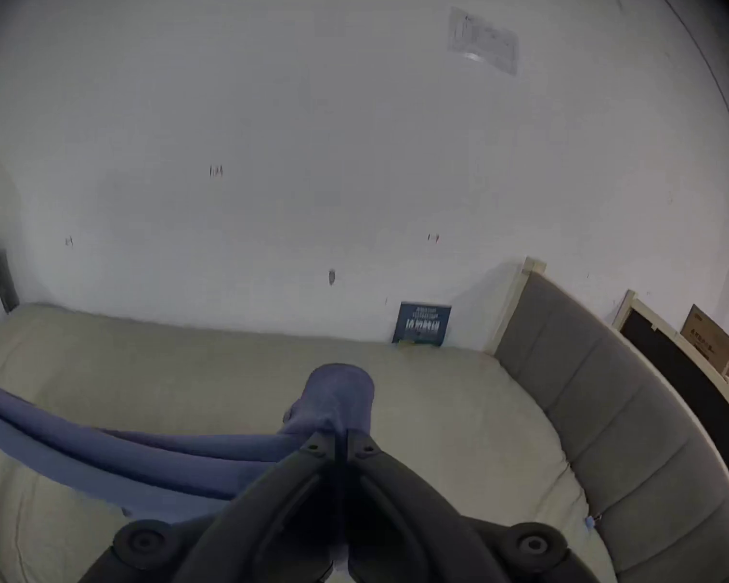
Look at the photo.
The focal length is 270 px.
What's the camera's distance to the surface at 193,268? The surface at 193,268 sits about 70.6 cm away.
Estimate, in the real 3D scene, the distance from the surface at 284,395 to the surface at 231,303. The distance is about 36.7 cm.
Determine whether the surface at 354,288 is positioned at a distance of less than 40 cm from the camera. No
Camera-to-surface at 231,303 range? Its depth is about 76.9 cm.
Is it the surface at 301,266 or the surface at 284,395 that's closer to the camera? The closer one is the surface at 284,395.
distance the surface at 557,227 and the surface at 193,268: Estimated: 119.1 cm.
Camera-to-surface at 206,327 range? 78.1 cm.
